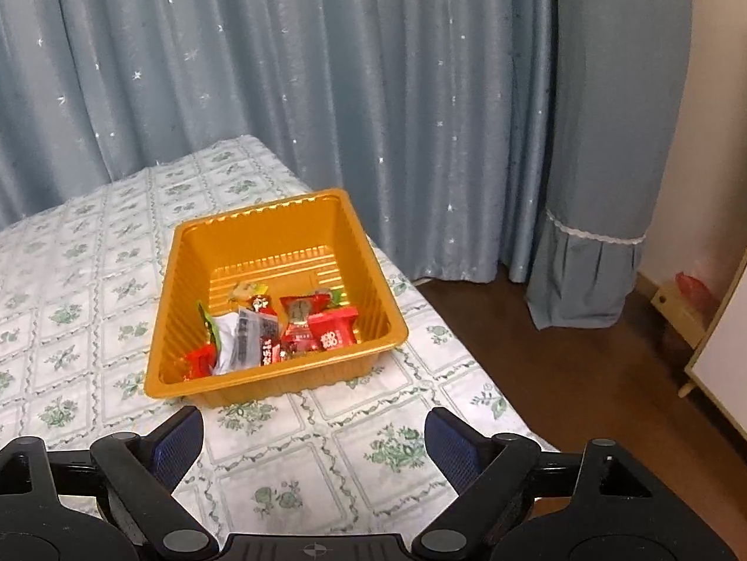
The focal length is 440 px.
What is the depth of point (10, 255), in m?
0.700
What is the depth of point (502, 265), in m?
1.598
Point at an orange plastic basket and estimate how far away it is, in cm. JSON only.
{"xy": [297, 245], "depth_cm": 54.7}
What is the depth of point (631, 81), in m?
0.779
